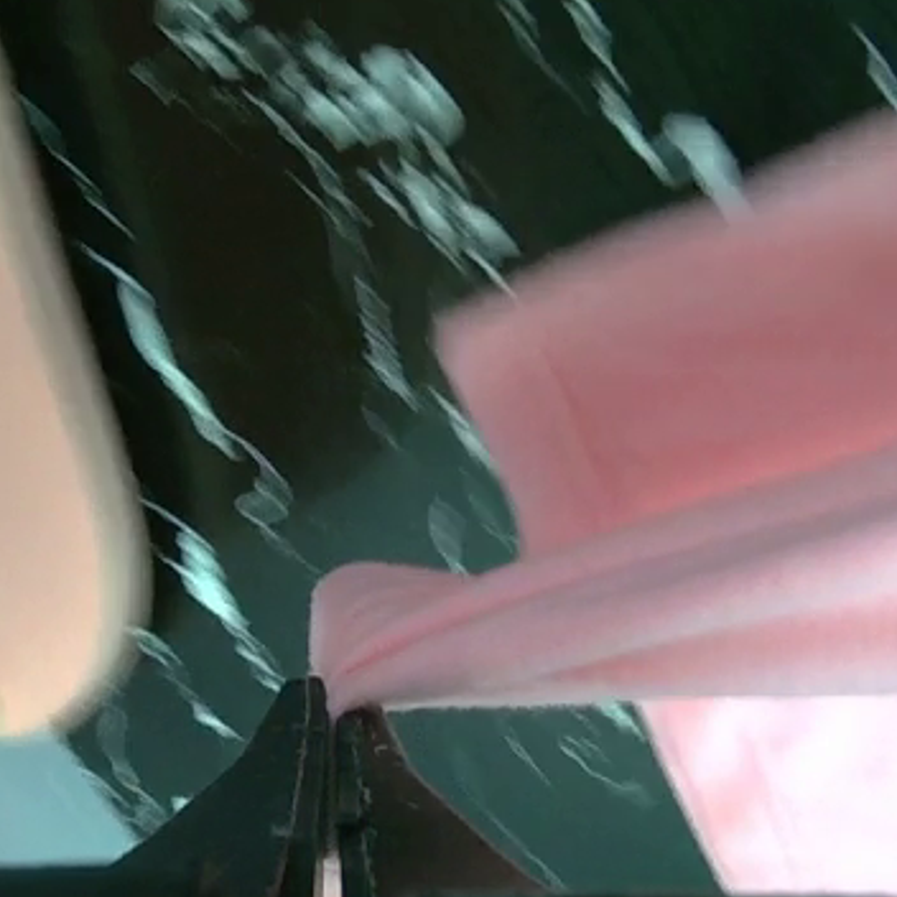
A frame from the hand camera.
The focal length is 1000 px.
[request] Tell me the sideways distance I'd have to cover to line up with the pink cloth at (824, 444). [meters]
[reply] Probably 0.098 meters to the right.
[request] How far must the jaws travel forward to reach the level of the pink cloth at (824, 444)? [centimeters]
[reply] Roughly 7.1 centimeters ahead of the tips.
